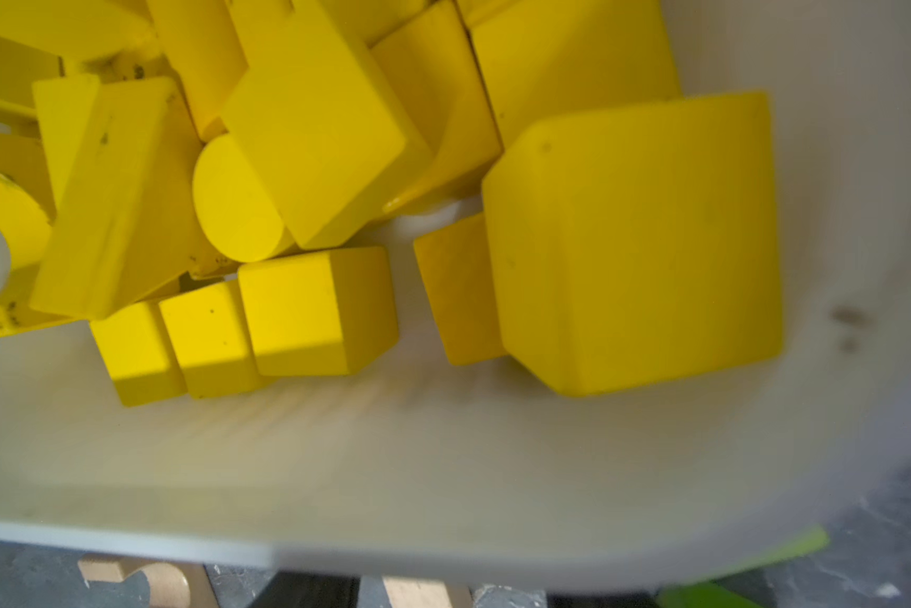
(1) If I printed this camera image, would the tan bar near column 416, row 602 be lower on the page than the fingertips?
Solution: yes
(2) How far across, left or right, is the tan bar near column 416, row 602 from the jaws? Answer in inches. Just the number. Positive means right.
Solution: -0.5
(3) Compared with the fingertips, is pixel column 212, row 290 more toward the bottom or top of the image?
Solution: top
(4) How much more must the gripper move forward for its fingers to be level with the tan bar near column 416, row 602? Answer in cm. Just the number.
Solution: 0.6
